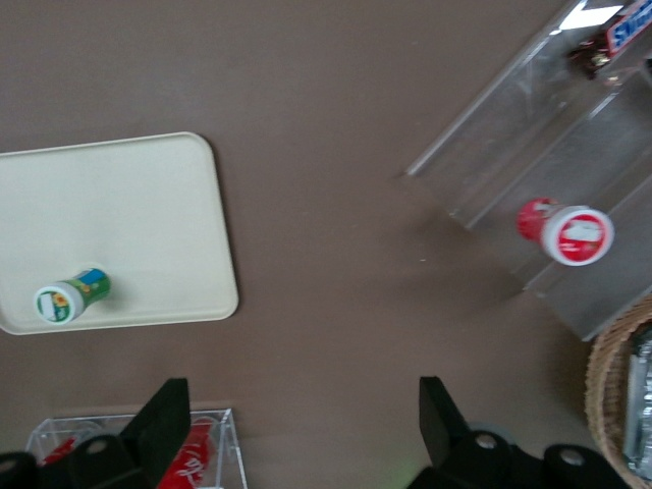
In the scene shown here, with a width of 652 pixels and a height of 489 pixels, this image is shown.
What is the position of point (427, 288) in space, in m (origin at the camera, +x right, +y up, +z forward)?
(0.136, -0.062, 0.555)

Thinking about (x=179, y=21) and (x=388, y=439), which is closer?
(x=179, y=21)

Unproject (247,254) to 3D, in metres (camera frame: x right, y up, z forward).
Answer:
(-0.118, -0.013, 0.556)

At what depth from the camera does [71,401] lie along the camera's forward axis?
63.7cm

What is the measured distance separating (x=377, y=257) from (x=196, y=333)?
0.296 m

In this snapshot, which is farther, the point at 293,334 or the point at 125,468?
the point at 293,334

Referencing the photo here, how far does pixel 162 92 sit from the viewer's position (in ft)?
1.656

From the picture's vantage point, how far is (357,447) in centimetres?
63.0

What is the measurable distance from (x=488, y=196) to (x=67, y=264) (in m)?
0.606

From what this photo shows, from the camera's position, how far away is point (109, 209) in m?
0.548

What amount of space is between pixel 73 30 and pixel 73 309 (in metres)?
0.354

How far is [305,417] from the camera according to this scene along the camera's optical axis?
0.621 m

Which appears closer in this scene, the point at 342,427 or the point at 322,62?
the point at 322,62

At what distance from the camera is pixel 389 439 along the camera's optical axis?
2.045ft

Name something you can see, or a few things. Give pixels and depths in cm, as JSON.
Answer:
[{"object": "tray", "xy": [133, 204], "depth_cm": 54.4}, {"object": "green gum", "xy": [71, 295], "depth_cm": 49.8}]

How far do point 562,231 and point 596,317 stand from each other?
0.375 ft

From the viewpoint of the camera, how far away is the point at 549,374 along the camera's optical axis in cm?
57.9

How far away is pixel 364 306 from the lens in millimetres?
567
